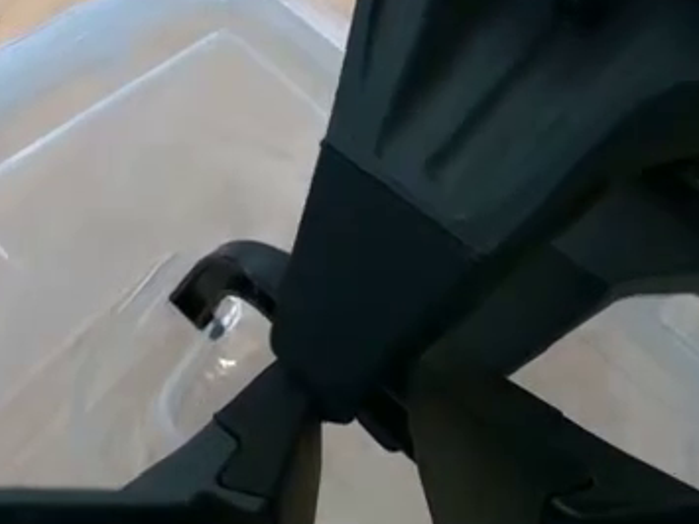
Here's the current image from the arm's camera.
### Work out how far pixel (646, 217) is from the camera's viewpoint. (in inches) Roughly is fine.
Approximately 5 inches

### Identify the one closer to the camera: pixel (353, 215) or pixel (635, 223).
Pixel (353, 215)

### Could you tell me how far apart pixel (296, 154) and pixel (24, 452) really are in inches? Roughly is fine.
Approximately 8 inches

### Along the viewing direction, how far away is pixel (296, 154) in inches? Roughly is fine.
Approximately 14 inches

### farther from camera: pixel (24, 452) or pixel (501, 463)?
Pixel (24, 452)

